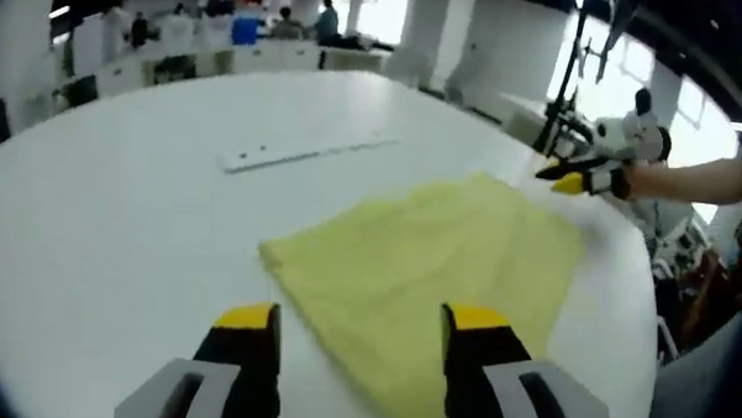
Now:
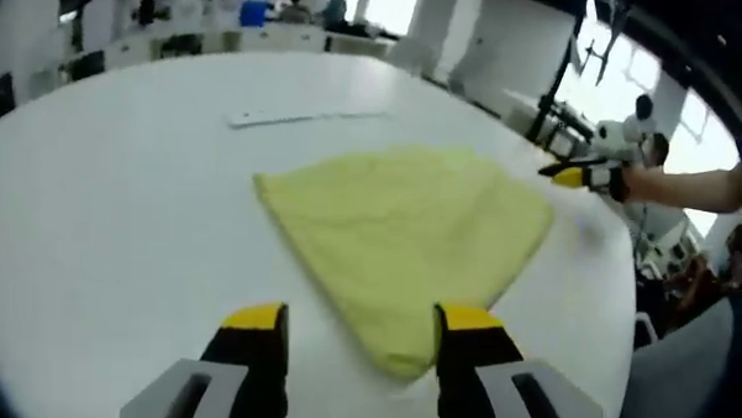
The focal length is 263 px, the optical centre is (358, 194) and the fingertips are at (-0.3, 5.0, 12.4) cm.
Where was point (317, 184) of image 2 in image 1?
[334, 248]
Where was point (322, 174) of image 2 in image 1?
[338, 233]
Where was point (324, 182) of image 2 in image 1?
[340, 244]
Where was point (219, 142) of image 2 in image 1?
[215, 191]
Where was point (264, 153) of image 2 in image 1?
[267, 203]
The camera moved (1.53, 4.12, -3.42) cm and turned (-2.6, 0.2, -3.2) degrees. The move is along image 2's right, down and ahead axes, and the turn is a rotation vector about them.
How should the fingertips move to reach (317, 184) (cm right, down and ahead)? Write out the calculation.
Same point in image 1: (334, 248)
Lens distortion: small
Corrected for the turn = (334, 248) rotated by (2.6, -0.2, 3.2) degrees = (331, 234)
Disparity in y = 234 − 184 = 50 px
Pixels from centre = 234 − 194 = 40 px
Depth = (focal length × move down − pixels from centre × move ahead) ÷ disparity = (263 × 4.12 − 40 × (-3.42)) ÷ 50 = (1083.56 − (-136.8)) ÷ 50 = 1220.36 ÷ 50 = 24.4 cm
Right of the camera = (x − centre x) × depth ÷ focal length = (317 − 358) × 24.4 ÷ 263 = -3.8 cm
Down from the camera = (y − centre y) × depth ÷ focal length = (184 − 194) × 24.4 ÷ 263 = -0.9 cm
Offset = (right, down, depth) − fingertips = (-3.8, -0.9, 24.4) − (-0.3, 5.0, 12.4) = (-3.5, -5.9, 12.0) cm
Would closing now pinch that exact spot? no
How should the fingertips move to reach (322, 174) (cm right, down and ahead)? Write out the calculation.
Same point in image 1: (338, 233)
Lens distortion: small
Corrected for the turn = (338, 233) rotated by (2.6, -0.2, 3.2) degrees = (335, 220)
Disparity in y = 220 − 174 = 46 px
Pixels from centre = 220 − 194 = 26 px
Depth = (focal length × move down − pixels from centre × move ahead) ÷ disparity = (263 × 4.12 − 26 × (-3.42)) ÷ 46 = (1083.56 − (-88.92)) ÷ 46 = 1172.48 ÷ 46 = 25.5 cm
Right of the camera = (x − centre x) × depth ÷ focal length = (322 − 358) × 25.5 ÷ 263 = -3.5 cm
Down from the camera = (y − centre y) × depth ÷ focal length = (174 − 194) × 25.5 ÷ 263 = -1.9 cm
Offset = (right, down, depth) − fingertips = (-3.5, -1.9, 25.5) − (-0.3, 5.0, 12.4) = (-3.2, -6.9, 13.1) cm
Would closing now pinch that exact spot? no
